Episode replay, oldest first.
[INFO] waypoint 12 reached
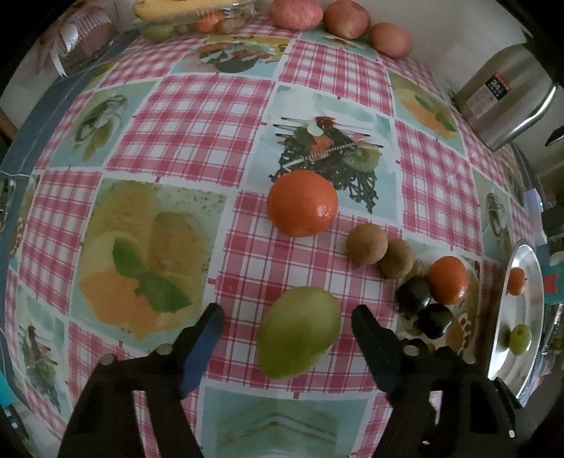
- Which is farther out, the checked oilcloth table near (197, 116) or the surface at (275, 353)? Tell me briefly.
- I'd go with the checked oilcloth table near (197, 116).
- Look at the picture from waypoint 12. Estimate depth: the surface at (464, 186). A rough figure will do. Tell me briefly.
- About 17 cm.
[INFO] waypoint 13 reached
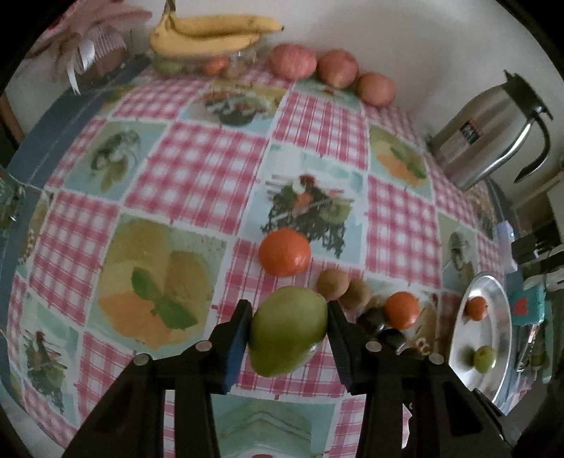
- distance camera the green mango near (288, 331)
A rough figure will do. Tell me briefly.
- 10 cm, roughly.
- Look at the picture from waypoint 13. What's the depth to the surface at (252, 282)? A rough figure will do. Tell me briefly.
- That's 17 cm.
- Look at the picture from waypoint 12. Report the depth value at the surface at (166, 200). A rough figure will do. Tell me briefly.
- Approximately 13 cm.
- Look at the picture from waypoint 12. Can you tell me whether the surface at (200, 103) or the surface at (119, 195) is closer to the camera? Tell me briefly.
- Going with the surface at (119, 195).
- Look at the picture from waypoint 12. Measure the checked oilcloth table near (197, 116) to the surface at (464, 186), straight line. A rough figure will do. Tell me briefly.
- It's about 27 cm.
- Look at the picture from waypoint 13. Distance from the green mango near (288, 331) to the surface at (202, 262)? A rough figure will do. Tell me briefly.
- It's about 10 cm.
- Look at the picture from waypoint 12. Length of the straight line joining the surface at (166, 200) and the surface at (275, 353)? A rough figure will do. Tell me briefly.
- It's about 12 cm.
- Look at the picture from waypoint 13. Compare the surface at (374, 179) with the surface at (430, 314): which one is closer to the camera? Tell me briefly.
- The nearer one is the surface at (430, 314).
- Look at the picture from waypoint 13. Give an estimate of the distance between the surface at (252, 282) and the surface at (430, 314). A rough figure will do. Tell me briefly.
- Around 20 cm.
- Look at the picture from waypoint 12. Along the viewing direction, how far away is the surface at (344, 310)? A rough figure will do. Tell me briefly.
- 13 cm.
